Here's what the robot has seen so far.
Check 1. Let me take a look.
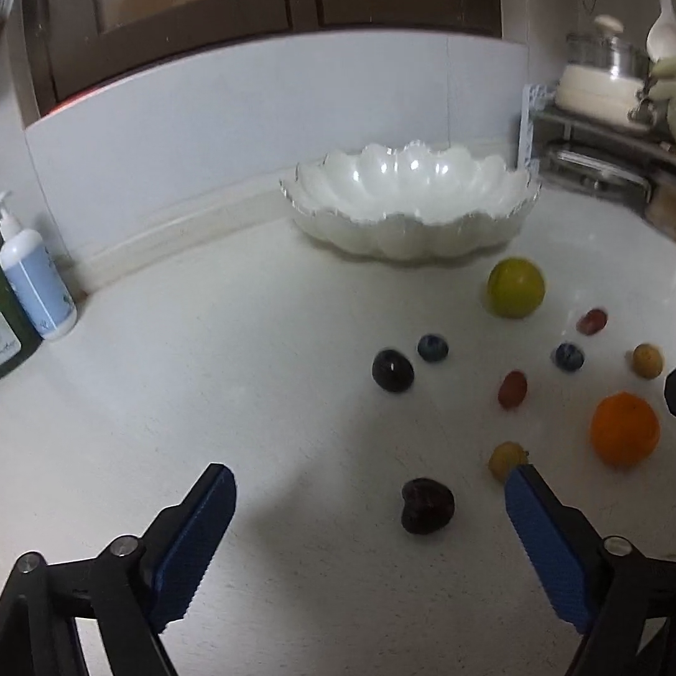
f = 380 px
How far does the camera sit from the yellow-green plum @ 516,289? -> Approx. 27.6cm
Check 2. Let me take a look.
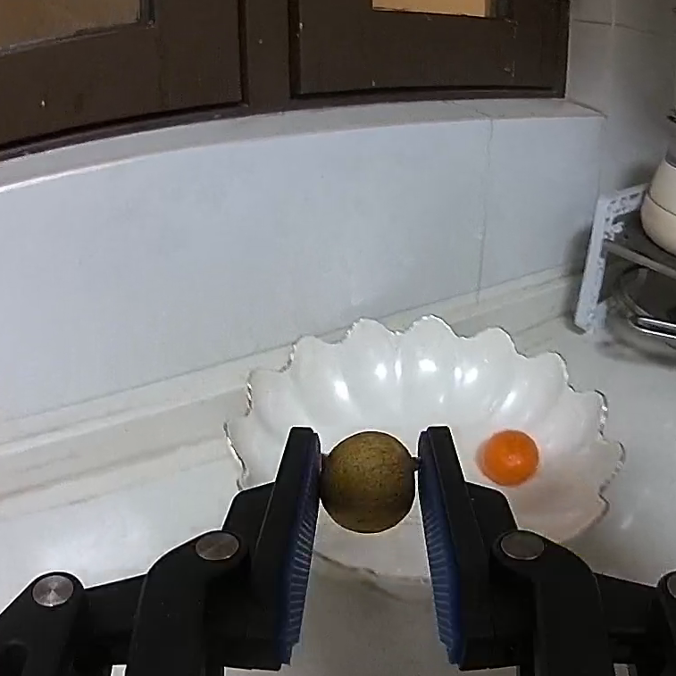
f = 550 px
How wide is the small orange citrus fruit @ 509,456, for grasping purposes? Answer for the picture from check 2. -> Approx. 5.0cm
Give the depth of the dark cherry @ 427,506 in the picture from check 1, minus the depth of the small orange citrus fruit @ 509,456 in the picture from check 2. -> -22.3cm
